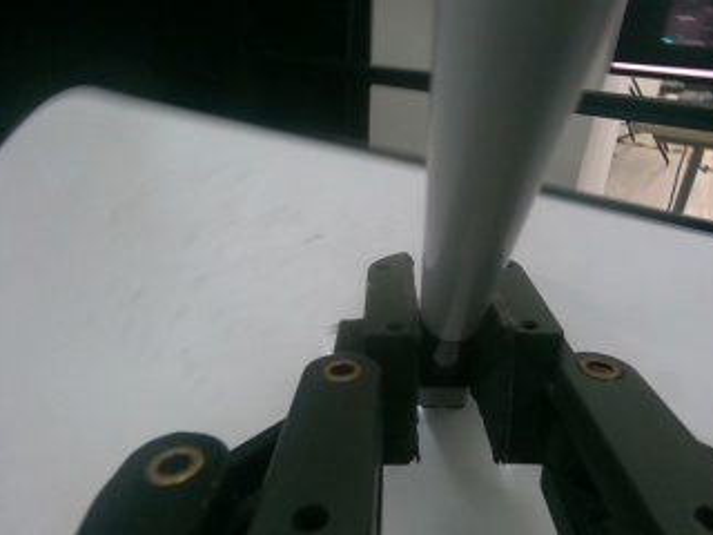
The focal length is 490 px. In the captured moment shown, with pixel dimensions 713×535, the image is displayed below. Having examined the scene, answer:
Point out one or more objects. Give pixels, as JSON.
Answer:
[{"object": "grey marker", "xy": [506, 143]}]

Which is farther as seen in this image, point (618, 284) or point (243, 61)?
point (243, 61)

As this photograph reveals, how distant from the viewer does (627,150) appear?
3061 mm

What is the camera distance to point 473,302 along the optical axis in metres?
0.07

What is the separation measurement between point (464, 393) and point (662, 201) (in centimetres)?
277.2

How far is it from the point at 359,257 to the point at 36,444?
115 millimetres

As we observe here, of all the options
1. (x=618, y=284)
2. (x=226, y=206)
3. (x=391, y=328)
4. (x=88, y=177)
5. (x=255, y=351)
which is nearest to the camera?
(x=391, y=328)

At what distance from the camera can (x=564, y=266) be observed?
12.2 centimetres

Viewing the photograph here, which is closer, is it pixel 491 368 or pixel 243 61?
pixel 491 368

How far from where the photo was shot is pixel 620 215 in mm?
122

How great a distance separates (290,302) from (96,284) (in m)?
0.08

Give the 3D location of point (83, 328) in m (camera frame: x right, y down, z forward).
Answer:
(-0.091, 0.021, 0.171)

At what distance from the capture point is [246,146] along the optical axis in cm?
18.1

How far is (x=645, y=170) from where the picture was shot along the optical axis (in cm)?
277.2

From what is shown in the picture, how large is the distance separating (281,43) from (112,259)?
3.691 ft

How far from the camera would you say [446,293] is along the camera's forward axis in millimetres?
68

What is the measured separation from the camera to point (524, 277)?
0.291 feet

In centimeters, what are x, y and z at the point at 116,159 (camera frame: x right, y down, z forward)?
(-9.8, -4.5, 20.9)
